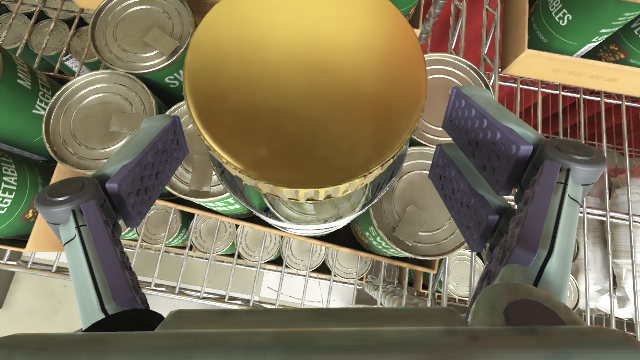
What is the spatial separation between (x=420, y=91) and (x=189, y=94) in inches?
2.45

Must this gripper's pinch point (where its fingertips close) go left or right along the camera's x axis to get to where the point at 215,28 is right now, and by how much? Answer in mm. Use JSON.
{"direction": "left", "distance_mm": 27}

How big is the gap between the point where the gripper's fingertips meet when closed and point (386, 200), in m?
0.093

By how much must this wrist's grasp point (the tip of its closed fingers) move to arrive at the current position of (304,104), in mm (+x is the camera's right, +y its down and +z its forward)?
(-1, -3, -48)

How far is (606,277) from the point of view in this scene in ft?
1.829

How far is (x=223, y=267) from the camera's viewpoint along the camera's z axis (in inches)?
50.89

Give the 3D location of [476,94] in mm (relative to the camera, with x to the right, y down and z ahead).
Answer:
(57, -31, 111)

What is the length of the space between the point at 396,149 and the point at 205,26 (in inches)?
2.49

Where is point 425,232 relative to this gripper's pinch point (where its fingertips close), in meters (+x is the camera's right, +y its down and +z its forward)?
(0.072, 0.051, 0.070)

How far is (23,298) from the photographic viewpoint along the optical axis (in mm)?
1246

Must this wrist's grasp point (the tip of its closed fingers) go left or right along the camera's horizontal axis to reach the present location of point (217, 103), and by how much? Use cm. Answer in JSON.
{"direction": "left", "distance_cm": 2.4}

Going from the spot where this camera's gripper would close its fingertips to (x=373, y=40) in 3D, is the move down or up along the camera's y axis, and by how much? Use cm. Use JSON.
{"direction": "up", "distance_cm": 2.2}

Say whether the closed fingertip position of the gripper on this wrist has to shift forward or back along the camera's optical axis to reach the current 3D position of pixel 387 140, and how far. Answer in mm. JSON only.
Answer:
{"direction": "back", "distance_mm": 50}

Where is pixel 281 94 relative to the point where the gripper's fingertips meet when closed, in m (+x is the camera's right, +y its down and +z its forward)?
(-0.007, -0.006, -0.047)

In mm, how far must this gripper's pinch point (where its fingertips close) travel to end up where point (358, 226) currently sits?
147

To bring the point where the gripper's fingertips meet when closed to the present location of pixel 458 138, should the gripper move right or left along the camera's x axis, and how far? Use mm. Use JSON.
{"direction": "right", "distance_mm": 56}

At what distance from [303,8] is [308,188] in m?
0.053

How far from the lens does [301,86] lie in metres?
0.083

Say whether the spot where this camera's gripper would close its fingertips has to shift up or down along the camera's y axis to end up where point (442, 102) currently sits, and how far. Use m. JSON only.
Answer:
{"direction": "up", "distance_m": 0.039}

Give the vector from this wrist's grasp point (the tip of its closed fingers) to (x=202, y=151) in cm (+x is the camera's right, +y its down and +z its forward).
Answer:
(-7.7, -0.2, 7.9)
